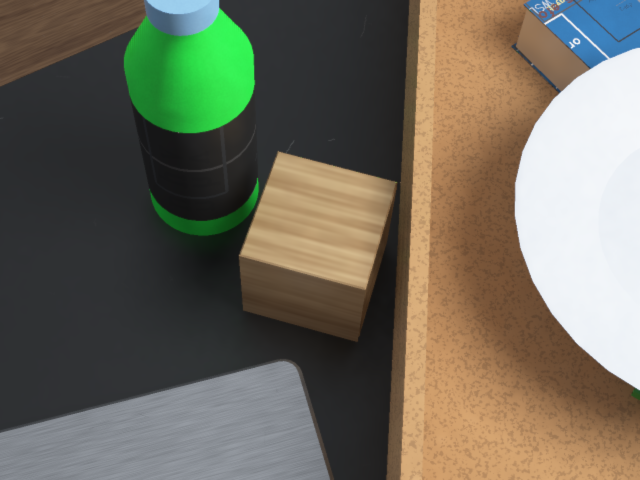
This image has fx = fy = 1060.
Q1. Depth reading at the cube at [316, 245]? Reply in plain English.
A1. The cube at [316, 245] sits about 47.4 cm away.

Q2. Give me the depth of the spot at [165, 1]. Reply in plain English.
A2. Approximately 41.6 cm.

Q3. Depth to the bottle at [195, 114], please. Reply in plain English.
A3. Roughly 45.0 cm from the viewpoint.

Q4. Which is closer: the spot at [120, 193], the spot at [197, 91]? Reply in plain English.
A4. It looks like the spot at [197, 91] is nearer.

Q5. Looking at this photo, what's the depth of the spot at [472, 265]? Reply in plain English.
A5. It's about 53.5 cm away.

Q6. Do you think the spot at [491, 243] or the spot at [237, 79] is closer to the camera? Reply in plain English.
A6. Pretty sure it's the spot at [237, 79].

Q7. Let me know the depth of the spot at [293, 139]. Reply in plain English.
A7. It's roughly 57.2 cm from the lens.

